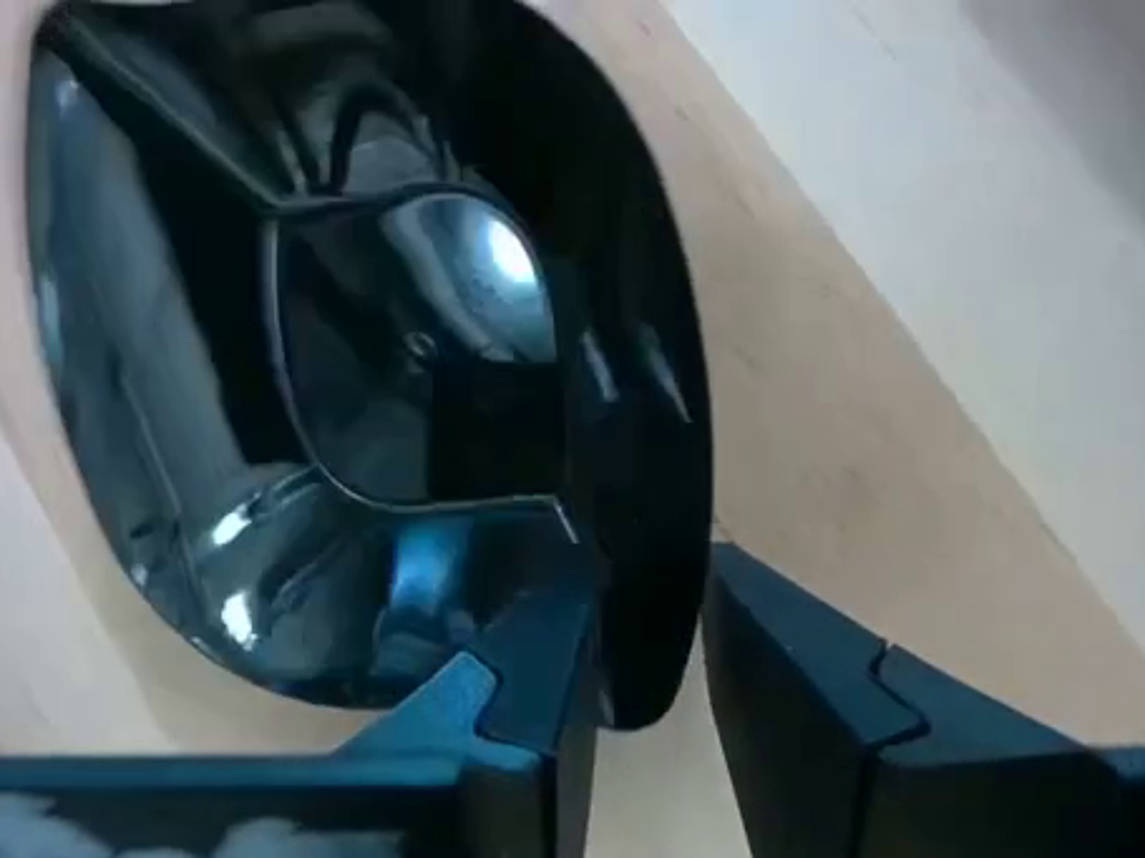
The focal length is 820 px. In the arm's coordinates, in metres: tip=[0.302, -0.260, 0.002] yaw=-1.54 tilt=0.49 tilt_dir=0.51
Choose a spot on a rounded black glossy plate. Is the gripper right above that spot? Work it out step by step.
Rounded black glossy plate: at (346, 356)
Spot straight below the gripper: (669, 586)
Offset right in the picture ~ -0.048 m
Offset up in the picture ~ 0.032 m
Picture right, in the arm's axes = (cos(yaw), sin(yaw)) = (cos(-1.54), sin(-1.54)) = (0.031, -1.000)
Picture up, in the arm's axes = (-sin(yaw), cos(yaw)) = (1.000, 0.031)
Move = offset right * picture right + offset up * picture up = -0.048 * (0.031, -1.000) + 0.032 * (1.000, 0.031) = (0.031, 0.049) m
Target = tip + move = (0.302, -0.260) + (0.031, 0.049) = (0.333, -0.211) m
Length of the move = sqrt(0.031**2 + 0.049**2) = 0.058 m
Lined up (within 0.02 m)? 0.058 >= 0.02, so no
